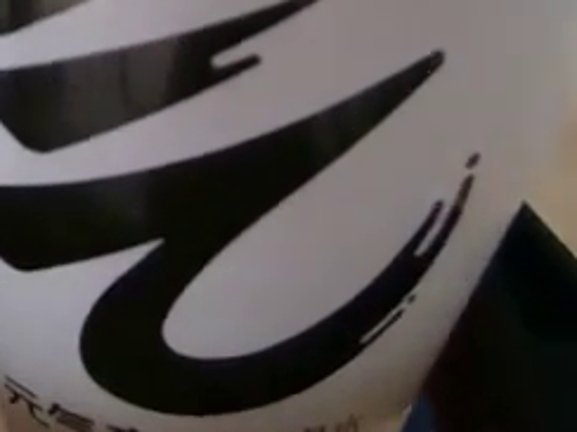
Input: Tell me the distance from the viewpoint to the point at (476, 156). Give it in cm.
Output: That's 7.1 cm.
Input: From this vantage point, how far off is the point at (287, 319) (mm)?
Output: Maybe 74 mm.
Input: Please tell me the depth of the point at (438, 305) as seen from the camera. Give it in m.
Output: That's 0.084 m.
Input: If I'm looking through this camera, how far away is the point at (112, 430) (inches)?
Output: I'd estimate 3.3 in.
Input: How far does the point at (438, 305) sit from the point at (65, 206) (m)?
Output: Estimated: 0.040 m.
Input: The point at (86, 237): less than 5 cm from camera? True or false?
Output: False
